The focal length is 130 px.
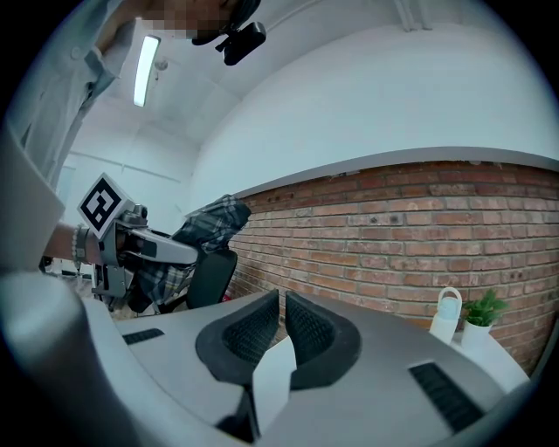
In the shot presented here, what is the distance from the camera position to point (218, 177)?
1.444 metres

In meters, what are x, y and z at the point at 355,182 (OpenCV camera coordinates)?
(0.380, -0.202, 0.601)

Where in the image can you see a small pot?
(476, 336)

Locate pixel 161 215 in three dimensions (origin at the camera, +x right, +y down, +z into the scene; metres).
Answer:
(-2.584, -0.161, 2.289)

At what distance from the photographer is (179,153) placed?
2.593 m

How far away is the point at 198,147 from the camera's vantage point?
2.974 m

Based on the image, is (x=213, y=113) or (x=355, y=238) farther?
(x=213, y=113)

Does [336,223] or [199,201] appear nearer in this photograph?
[336,223]

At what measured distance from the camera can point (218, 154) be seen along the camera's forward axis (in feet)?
5.433

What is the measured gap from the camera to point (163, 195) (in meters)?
2.345

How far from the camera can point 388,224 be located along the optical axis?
474 mm

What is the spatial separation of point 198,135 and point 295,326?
3912 mm

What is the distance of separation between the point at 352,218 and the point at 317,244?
8.69 inches

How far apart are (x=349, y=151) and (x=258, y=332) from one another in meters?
0.654

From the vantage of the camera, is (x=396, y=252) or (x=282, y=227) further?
(x=282, y=227)

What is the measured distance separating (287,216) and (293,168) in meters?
0.308

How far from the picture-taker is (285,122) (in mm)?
807

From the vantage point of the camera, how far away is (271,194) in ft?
3.313
